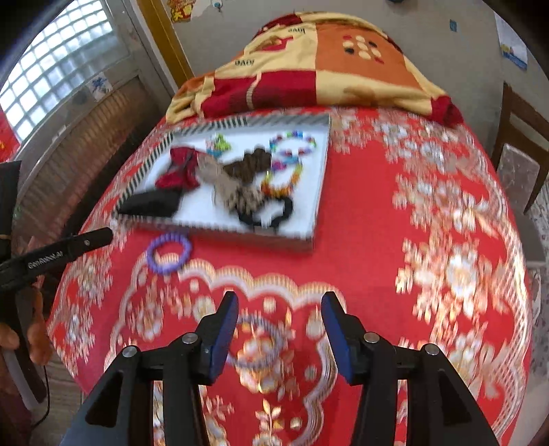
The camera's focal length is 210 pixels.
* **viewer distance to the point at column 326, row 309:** 0.109 metres
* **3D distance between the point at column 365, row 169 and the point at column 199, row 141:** 0.321 metres
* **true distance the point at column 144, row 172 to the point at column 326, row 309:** 0.397 metres
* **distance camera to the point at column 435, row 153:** 0.253 metres
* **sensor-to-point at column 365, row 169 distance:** 0.258 metres
